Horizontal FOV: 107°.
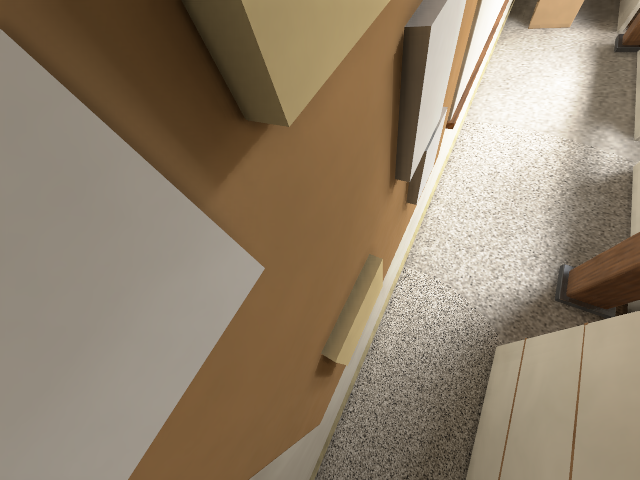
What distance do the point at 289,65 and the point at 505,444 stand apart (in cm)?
187.6

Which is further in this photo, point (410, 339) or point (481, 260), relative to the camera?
point (481, 260)

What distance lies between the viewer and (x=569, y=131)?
2.56m

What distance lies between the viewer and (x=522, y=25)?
368.2 cm

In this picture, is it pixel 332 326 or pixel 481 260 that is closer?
pixel 332 326

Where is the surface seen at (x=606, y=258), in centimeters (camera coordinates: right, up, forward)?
(186.3, -12.0, 153.5)

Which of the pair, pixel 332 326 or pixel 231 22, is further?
pixel 332 326

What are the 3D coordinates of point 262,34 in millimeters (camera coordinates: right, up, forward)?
(-21, 77, 88)

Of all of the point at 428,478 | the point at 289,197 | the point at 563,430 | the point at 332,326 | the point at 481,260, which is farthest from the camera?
the point at 481,260

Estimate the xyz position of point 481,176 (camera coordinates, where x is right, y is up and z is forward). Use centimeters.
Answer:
(173.7, 68.3, 253.9)

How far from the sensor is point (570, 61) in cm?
307.1

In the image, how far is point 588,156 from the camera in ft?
7.78

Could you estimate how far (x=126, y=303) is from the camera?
78mm

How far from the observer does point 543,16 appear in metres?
3.43

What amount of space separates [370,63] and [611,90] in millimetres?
4387

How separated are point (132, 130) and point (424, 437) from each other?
2.24 m

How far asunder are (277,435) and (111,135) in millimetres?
455

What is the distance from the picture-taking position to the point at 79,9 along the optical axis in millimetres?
69

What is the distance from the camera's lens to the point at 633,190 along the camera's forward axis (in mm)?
2097

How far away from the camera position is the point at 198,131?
0.360ft

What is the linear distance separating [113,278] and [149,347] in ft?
0.12

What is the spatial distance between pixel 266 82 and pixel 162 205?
6.7 cm

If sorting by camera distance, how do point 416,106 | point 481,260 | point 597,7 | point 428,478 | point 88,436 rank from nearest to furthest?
point 88,436 → point 416,106 → point 428,478 → point 481,260 → point 597,7
